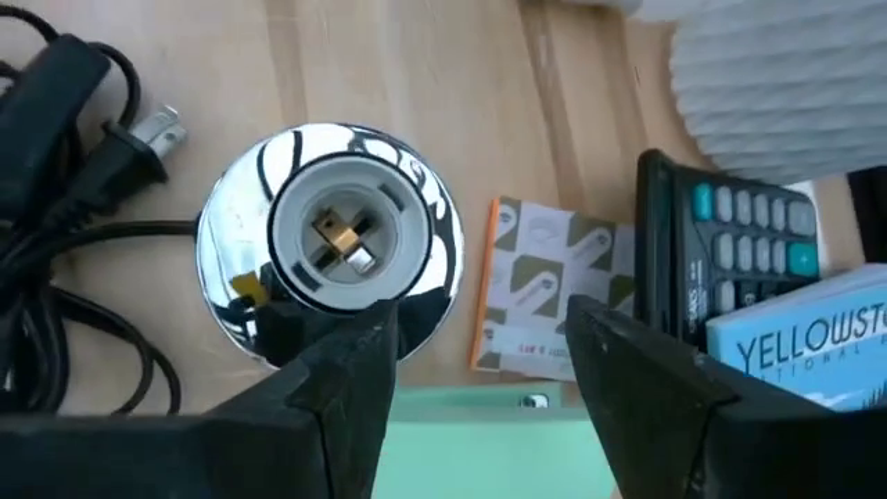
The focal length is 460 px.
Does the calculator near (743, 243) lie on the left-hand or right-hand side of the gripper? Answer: Easy: right.
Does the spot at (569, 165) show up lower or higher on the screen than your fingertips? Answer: In the photo, the spot at (569, 165) appears higher than the fingertips.
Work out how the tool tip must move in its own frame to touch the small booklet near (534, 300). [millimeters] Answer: It's 30 millimeters right, 33 millimeters down and 81 millimeters forward in the gripper's frame.
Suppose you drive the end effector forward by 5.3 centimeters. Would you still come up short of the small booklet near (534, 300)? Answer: Yep
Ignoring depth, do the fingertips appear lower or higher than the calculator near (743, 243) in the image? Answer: The fingertips are lower in the image.
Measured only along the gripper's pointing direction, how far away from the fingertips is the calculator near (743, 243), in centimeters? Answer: About 9.8 centimeters, forward only.
